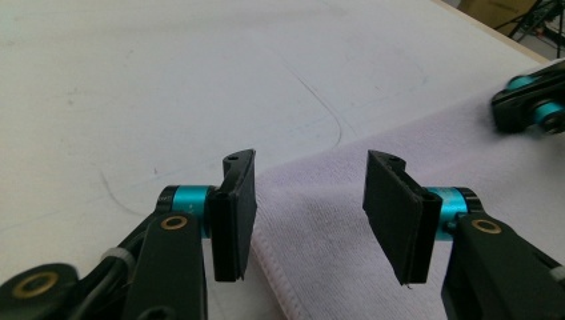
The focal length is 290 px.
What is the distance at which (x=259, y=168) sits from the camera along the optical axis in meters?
0.161

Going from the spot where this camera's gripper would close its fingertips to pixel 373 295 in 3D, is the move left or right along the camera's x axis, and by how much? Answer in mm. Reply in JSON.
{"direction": "right", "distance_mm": 25}

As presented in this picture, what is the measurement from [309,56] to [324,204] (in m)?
0.154

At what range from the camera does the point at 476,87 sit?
0.907 feet

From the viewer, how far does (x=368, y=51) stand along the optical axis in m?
0.279

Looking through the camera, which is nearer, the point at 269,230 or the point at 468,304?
the point at 468,304

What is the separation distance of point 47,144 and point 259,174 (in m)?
0.107

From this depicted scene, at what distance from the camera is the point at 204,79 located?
20.2 centimetres

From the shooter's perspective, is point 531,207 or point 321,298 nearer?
point 321,298

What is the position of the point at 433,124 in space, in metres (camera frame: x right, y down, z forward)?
(0.114, -0.027, 0.217)

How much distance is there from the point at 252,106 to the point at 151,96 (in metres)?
0.064

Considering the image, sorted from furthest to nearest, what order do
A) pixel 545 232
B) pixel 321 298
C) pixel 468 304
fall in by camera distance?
1. pixel 545 232
2. pixel 321 298
3. pixel 468 304

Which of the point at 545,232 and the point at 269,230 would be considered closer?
the point at 269,230

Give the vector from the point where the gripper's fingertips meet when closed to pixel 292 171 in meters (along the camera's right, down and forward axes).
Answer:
(-0.004, -0.001, 0.049)

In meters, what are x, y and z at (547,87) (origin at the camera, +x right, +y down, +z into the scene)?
(0.171, -0.047, 0.186)

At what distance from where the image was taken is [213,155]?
0.160m

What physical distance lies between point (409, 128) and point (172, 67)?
0.175 m

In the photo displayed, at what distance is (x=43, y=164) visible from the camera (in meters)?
0.137

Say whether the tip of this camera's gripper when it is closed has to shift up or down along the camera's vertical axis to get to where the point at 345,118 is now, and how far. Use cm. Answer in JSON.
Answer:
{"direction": "up", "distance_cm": 3.7}

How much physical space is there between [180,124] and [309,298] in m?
0.120

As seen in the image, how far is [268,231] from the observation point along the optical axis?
120mm

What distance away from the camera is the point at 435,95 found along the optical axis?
251 mm

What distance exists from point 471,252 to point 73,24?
27.6cm

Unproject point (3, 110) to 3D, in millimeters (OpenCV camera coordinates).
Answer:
(-148, -27, 152)

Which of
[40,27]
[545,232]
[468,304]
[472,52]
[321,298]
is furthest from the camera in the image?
[472,52]

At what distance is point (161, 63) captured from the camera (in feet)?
0.670

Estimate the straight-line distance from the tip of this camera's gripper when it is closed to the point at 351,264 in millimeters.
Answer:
41
